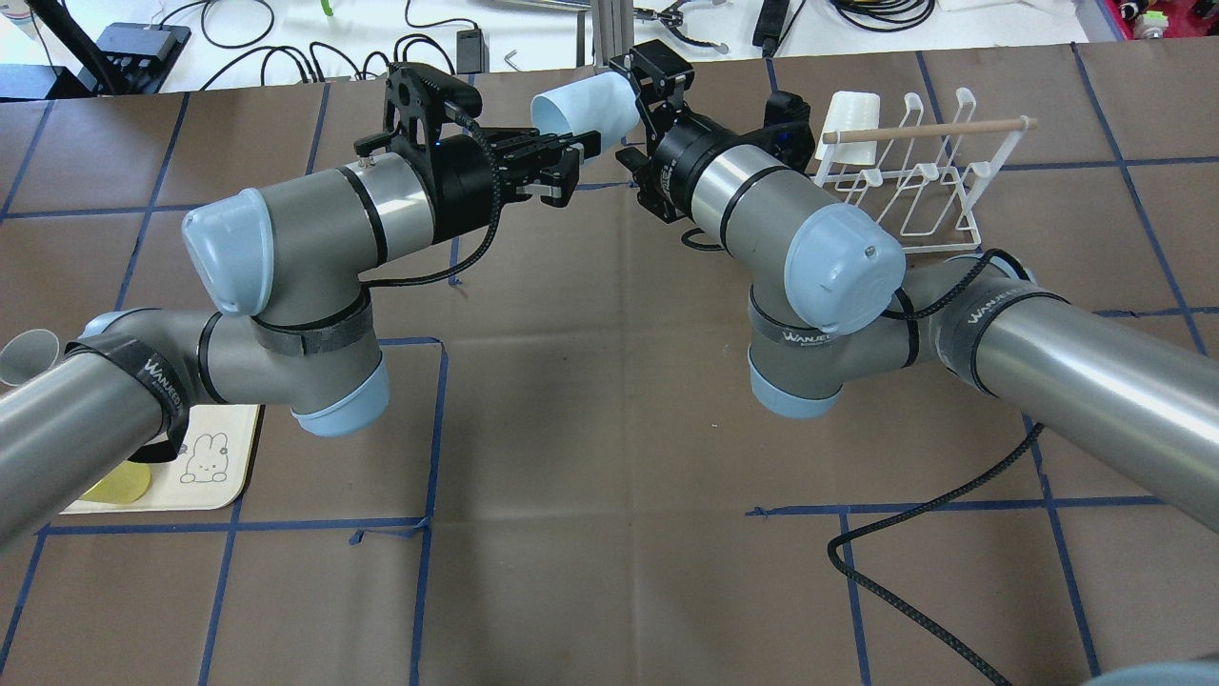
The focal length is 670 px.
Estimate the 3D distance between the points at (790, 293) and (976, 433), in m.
0.507
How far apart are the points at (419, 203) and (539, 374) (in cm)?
41.5
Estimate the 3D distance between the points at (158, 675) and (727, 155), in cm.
82.2
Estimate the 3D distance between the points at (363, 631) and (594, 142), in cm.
58.9
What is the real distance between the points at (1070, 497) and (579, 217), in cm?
70.7
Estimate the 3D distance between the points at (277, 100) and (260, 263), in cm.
83.2
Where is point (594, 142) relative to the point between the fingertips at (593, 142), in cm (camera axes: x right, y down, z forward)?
0.1, 0.5, -1.7
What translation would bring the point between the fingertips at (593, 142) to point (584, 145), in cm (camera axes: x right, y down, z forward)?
-0.8, 1.0, -2.4
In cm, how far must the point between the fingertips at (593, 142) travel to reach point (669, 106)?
9.3
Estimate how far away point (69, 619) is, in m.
0.773
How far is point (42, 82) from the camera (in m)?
1.174
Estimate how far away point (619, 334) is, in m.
0.886
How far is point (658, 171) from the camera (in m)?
0.541
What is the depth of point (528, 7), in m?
1.248
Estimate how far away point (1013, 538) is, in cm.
75.1
